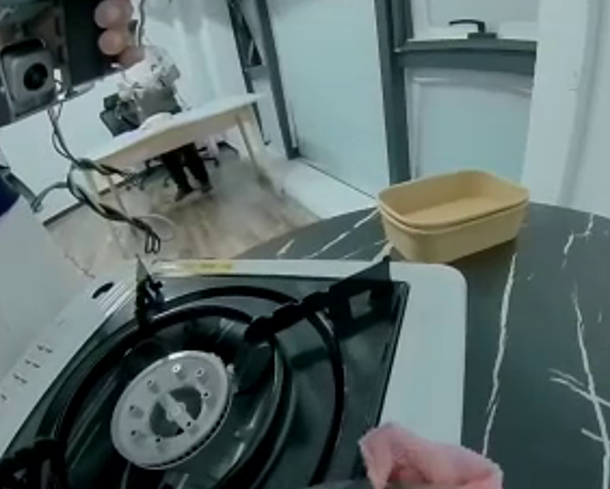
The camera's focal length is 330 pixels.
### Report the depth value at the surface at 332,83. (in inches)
About 82.1in.

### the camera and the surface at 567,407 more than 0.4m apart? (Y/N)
N.

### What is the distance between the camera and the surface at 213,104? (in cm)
About 277.4cm.

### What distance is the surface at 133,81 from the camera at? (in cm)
About 313.0cm.

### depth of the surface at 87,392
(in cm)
About 17.8cm.

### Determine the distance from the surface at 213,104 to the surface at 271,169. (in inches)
About 28.7in.

